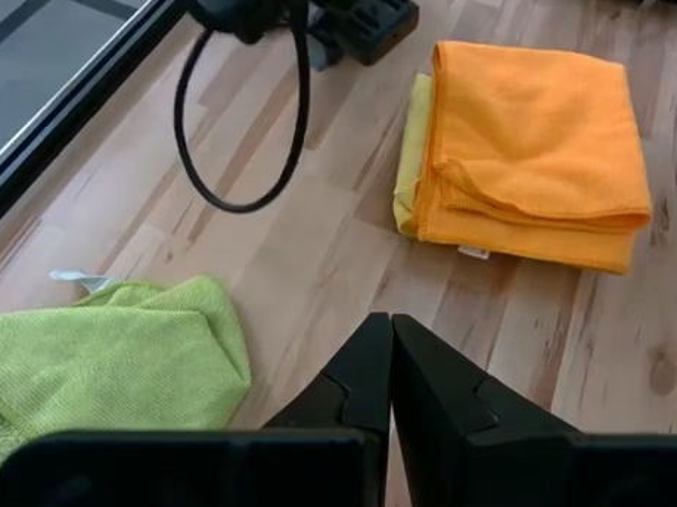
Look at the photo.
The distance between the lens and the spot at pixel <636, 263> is 345 mm.
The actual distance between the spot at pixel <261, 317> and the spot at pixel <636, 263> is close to 275 mm.
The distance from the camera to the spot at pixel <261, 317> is 323 mm.
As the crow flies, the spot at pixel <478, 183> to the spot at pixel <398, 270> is 81 mm.
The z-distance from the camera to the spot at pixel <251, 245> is 348 mm.
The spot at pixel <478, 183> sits 315 mm from the camera.
